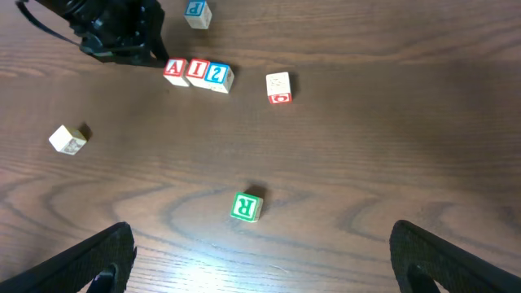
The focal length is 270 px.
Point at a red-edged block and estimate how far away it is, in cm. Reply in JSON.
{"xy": [199, 65], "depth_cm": 37.5}
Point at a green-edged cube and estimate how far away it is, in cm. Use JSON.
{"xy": [247, 207], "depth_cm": 31.3}
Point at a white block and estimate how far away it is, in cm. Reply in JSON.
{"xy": [67, 141], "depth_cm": 38.9}
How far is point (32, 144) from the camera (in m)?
0.438
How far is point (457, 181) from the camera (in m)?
0.304
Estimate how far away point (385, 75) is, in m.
0.351
